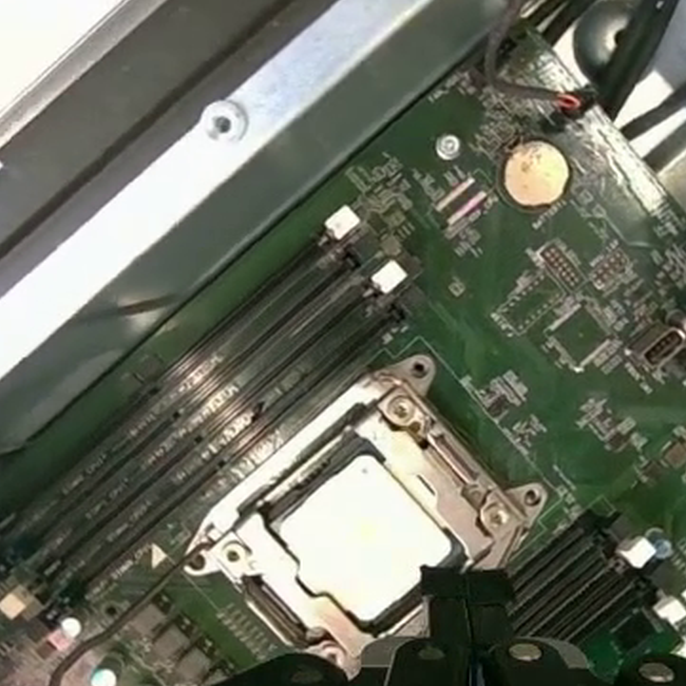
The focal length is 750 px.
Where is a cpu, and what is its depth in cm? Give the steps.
Position in the image: (362, 538)
Edge pixels: (308, 590), (411, 497)
Apparent size = sqrt((411 - 308)**2 + (590 - 497)**2) = 139 px
True size ~ 4.5 cm
Distance from the camera = focal length * true size / apparent size = 750 * 4.5 / 139 = 24.3 cm
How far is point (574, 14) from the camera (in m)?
0.247
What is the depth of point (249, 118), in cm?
8.5
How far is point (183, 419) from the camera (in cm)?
23.7
